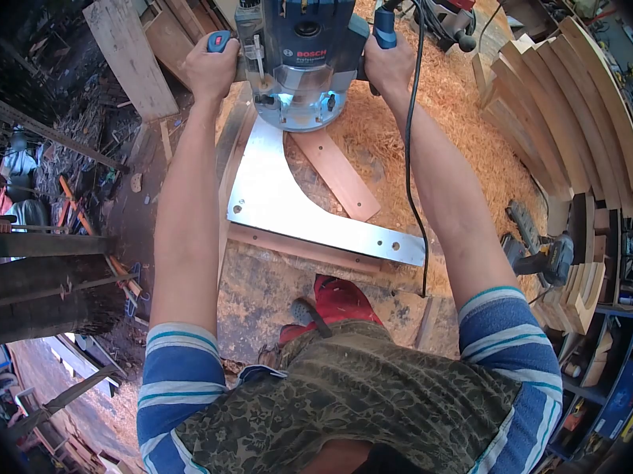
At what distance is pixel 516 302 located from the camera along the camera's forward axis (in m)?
0.177

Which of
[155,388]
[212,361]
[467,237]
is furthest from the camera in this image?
[467,237]

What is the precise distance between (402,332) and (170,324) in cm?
145.5

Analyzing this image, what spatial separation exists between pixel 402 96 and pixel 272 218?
0.927ft

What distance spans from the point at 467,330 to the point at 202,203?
0.330 meters

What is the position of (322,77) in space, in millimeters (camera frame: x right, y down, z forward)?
(9, -238, 309)

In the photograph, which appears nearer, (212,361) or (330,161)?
(212,361)

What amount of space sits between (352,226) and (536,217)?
0.640m

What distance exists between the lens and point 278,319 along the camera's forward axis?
1307 mm

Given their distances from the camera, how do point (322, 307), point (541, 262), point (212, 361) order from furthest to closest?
point (322, 307), point (541, 262), point (212, 361)

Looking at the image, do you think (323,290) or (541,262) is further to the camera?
(323,290)

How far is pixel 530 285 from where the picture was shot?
0.507m

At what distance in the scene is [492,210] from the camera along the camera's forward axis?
0.476 m

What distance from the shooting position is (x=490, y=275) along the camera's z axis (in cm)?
20.8

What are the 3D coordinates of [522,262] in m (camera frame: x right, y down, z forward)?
(0.477, 0.062, 0.411)

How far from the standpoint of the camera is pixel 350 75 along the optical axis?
323mm

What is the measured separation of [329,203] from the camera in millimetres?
468

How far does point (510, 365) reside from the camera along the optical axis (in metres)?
0.138

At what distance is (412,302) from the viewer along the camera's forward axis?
1378 mm

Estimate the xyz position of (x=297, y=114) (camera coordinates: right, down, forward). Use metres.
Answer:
(-0.034, -0.213, 0.386)

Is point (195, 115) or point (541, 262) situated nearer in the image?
point (195, 115)

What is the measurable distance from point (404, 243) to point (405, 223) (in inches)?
3.08

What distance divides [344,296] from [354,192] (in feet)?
1.127
